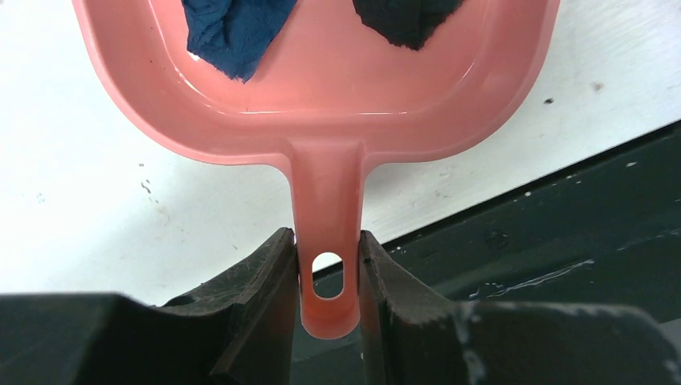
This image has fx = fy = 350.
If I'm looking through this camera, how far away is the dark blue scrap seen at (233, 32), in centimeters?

I'd say 12.8 centimeters.

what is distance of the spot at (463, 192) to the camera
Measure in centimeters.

Around 21.6 centimeters.

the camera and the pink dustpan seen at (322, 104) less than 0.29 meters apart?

Yes

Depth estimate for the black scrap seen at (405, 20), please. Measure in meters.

Somewhere near 0.130 meters.

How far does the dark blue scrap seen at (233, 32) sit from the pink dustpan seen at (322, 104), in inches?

Around 1.7 inches.

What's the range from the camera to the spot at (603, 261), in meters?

Looks like 0.223 meters.

